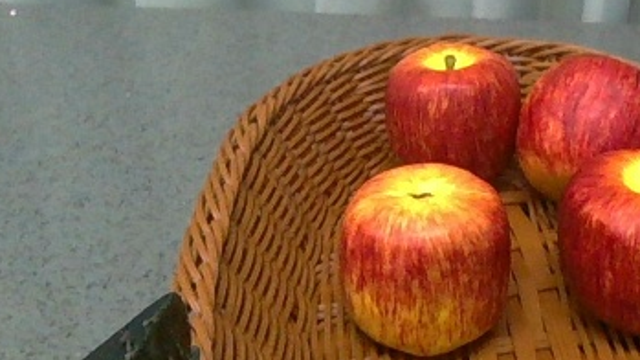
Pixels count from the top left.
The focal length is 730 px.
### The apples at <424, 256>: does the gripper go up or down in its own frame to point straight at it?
down

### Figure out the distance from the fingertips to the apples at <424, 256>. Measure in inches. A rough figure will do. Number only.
6

